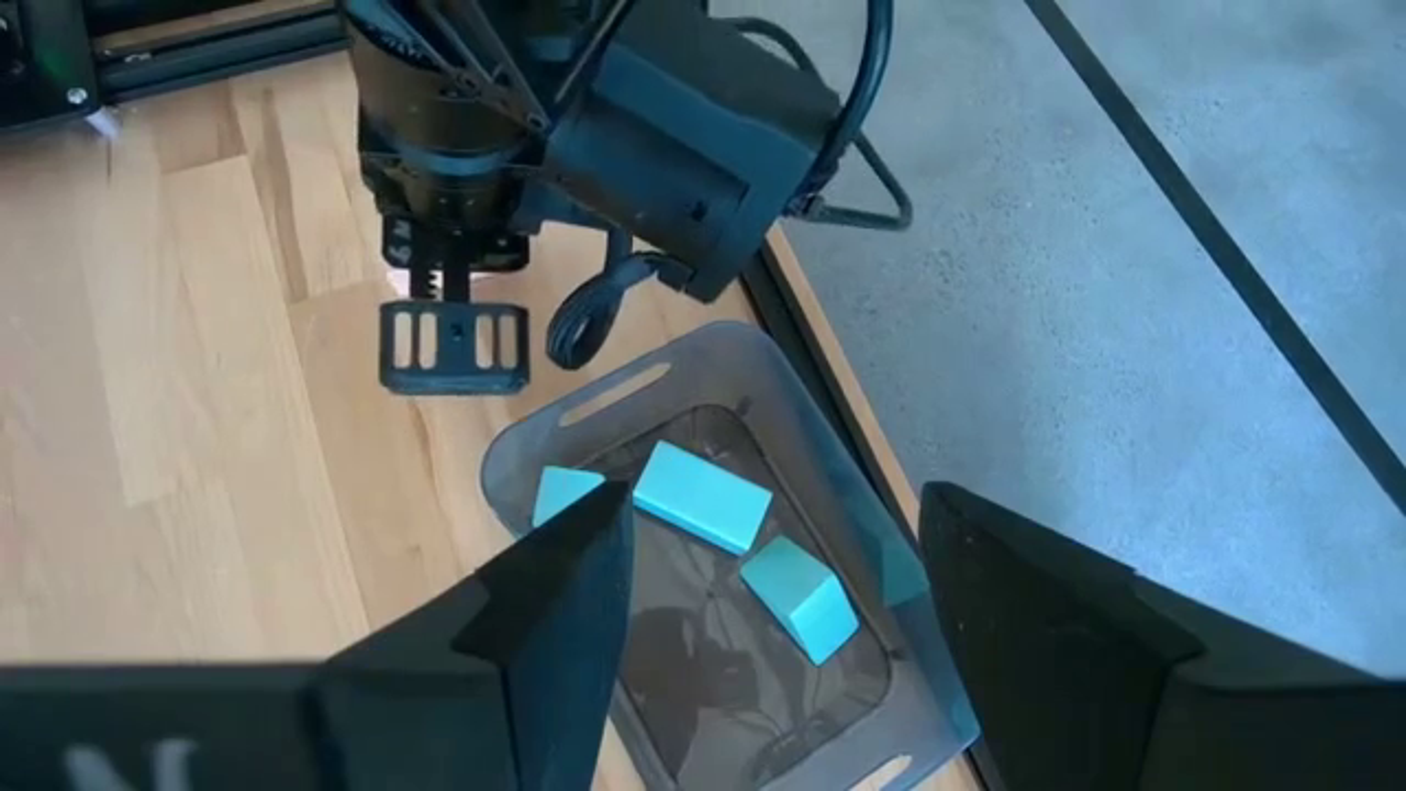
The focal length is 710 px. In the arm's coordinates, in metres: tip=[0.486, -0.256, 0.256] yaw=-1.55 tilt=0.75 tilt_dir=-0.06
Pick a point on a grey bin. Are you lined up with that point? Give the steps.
Grey bin: pixel (726, 594)
Where the gripper would land if it went straight down: (681, 635)
Gap right in the picture: about 0.021 m
Gap up in the picture: about 0.020 m
Picture right, in the arm's axes = (cos(yaw), sin(yaw)) = (cos(-1.55), sin(-1.55)) = (0.021, -1.000)
Picture up, in the arm's axes = (-sin(yaw), cos(yaw)) = (1.000, 0.021)
Move = gap right * picture right + gap up * picture up = 0.021 * (0.021, -1.000) + 0.020 * (1.000, 0.021) = (0.020, -0.021) m
Target = tip + move = (0.486, -0.256) + (0.020, -0.021) = (0.506, -0.277) m
Distance to move = sqrt(0.020^2 + (-0.021)^2) = 0.029 m
Lined up (within 0.02 m)? 0.029 >= 0.02, so no
